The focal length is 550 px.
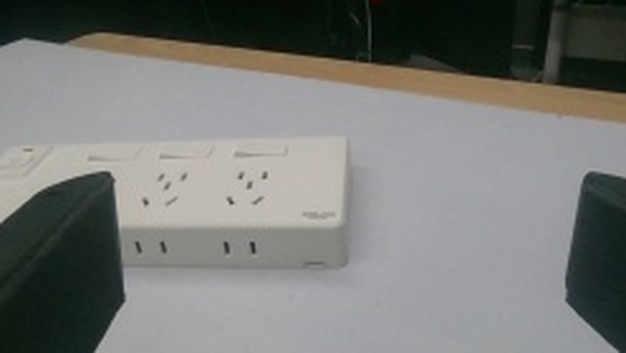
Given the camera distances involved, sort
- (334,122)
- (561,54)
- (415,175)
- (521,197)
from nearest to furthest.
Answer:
(521,197)
(415,175)
(334,122)
(561,54)

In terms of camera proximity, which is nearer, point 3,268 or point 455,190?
point 3,268

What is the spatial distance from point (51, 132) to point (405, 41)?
72.16 inches

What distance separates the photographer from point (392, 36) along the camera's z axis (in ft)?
6.879

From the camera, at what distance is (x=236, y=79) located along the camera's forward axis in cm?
46.9

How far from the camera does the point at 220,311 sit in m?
0.238

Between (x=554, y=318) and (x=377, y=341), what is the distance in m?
0.072

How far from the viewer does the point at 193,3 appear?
5.071 ft

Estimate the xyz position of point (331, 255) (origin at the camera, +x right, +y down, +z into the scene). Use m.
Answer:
(0.008, 0.036, 0.253)

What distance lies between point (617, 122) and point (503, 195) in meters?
0.122

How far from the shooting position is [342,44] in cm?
189.7

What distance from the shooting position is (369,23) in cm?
198.7

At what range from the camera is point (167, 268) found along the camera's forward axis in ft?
0.863

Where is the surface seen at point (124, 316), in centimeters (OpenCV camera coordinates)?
(-8.3, 6.2, 23.7)

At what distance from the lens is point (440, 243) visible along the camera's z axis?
0.270 meters

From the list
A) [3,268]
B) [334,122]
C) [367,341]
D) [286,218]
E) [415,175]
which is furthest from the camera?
[334,122]

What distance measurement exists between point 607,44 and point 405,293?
1511 mm

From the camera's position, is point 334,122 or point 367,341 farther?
point 334,122

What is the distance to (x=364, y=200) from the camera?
0.997ft

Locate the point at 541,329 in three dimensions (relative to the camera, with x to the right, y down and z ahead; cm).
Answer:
(9.0, 6.0, 22.2)

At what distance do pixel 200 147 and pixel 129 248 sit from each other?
7.8 cm

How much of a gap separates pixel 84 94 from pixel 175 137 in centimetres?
14.3

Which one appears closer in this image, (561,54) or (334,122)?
(334,122)
